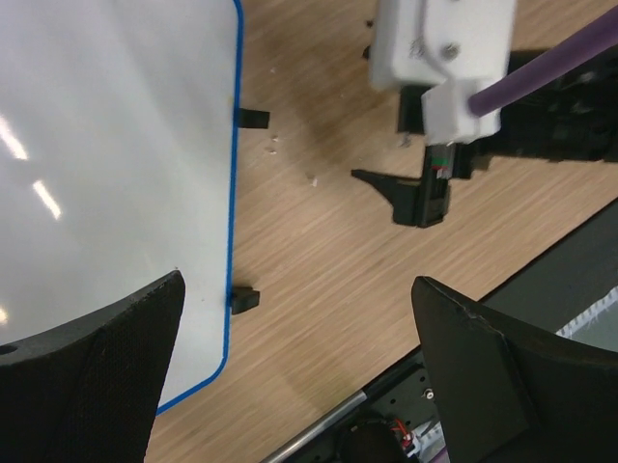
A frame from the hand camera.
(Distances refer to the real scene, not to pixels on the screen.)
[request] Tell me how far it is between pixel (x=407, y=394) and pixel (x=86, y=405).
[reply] 40.2 centimetres or so.
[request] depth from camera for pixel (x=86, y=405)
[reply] It's 7.9 centimetres away.
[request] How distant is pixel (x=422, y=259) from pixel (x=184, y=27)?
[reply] roughly 29.1 centimetres
